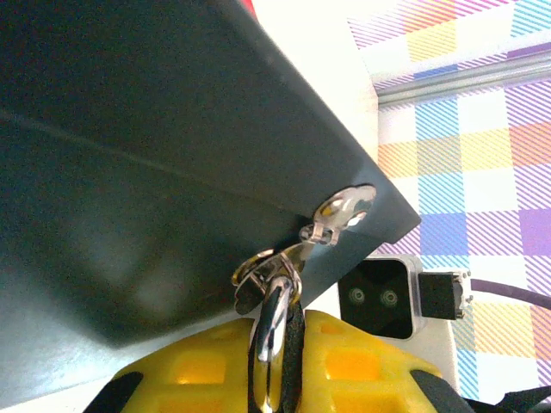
Which is more close to camera, pixel 535,21 or pixel 446,319? Answer in JSON.
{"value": "pixel 446,319"}

What's the z-distance of pixel 152,390 from the camera? Measure in inches. Answer in JSON.
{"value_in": 2.3}

How much distance separates the camera from pixel 355,257? Measure in inches. Answer in JSON.
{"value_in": 5.3}

